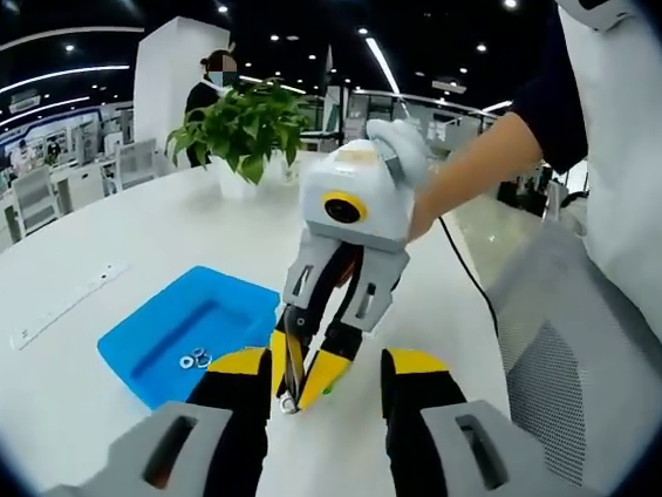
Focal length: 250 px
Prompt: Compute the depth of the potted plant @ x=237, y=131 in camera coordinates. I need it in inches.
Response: 20.3

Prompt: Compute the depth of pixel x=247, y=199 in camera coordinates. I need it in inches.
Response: 26.0

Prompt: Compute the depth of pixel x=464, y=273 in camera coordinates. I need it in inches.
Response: 15.8

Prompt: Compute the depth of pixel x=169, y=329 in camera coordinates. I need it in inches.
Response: 8.9

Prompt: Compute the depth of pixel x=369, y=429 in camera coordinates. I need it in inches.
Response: 6.6

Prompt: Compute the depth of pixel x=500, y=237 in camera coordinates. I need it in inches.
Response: 113.3

